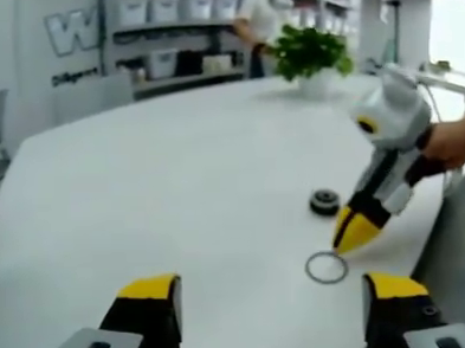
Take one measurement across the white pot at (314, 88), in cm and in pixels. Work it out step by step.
Real size ≈ 13.0 cm
Edges: (298, 84), (330, 84)
Size in pixels = 330 - 298 = 32 px
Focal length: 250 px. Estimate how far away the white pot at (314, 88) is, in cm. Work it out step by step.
Distance = focal length · real size / size in pixels = 250 · 13.0 / 32 = 101.6 cm
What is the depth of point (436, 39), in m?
3.761
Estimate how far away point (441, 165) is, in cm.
24.0
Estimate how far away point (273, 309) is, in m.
0.202
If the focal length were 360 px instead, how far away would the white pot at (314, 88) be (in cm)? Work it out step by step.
Distance = focal length · real size / size in pixels = 360 · 13.0 / 32 = 146.2 cm
